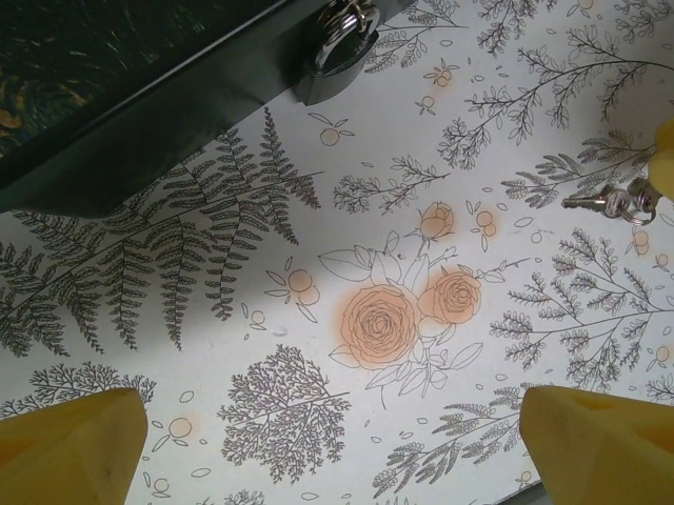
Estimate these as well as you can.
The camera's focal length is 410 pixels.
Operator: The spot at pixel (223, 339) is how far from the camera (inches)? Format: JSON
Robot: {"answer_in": 7.1}
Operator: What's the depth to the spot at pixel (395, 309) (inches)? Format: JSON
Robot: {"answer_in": 7.8}
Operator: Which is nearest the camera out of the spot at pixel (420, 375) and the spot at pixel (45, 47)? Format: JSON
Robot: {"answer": "spot at pixel (45, 47)"}
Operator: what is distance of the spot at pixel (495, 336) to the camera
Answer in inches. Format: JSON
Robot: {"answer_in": 8.3}
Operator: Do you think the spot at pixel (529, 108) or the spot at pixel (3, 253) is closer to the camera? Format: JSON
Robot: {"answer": "spot at pixel (3, 253)"}
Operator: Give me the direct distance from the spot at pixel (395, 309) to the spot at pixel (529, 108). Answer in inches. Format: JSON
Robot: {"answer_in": 4.9}
